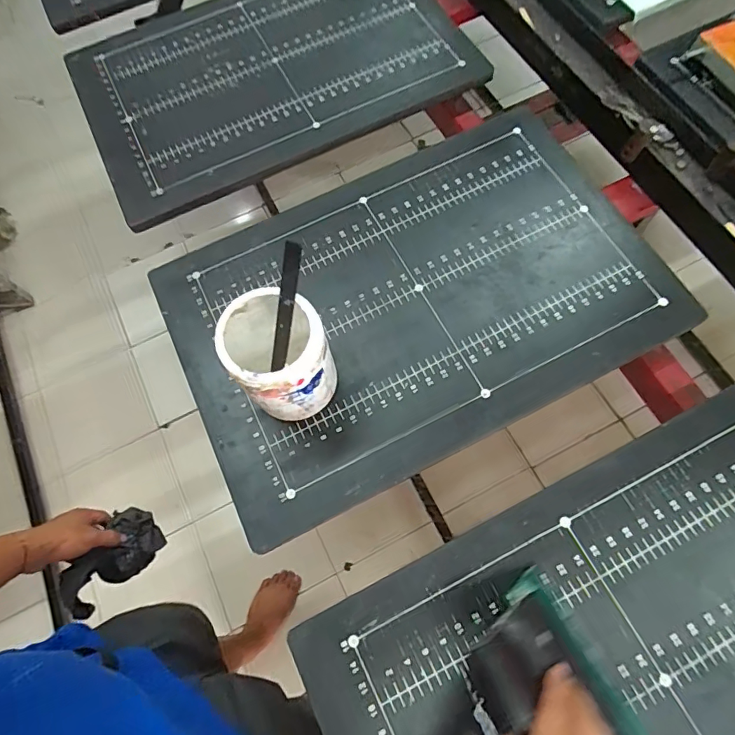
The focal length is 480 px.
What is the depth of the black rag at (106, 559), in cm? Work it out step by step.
Endpoints: (64, 606), (153, 517)
Real size ~ 18.1 cm
Apparent size = sqrt((153 - 64)**2 + (606 - 517)**2) = 126 px
Depth = focal length * real size / apparent size = 480 * 18.1 / 126 = 69.0 cm
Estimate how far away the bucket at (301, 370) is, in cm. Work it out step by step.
Endpoints: (276, 286), (276, 419)
Real size ~ 14.0 cm
Apparent size = 419 - 286 = 133 px
Depth = focal length * real size / apparent size = 480 * 14.0 / 133 = 50.5 cm
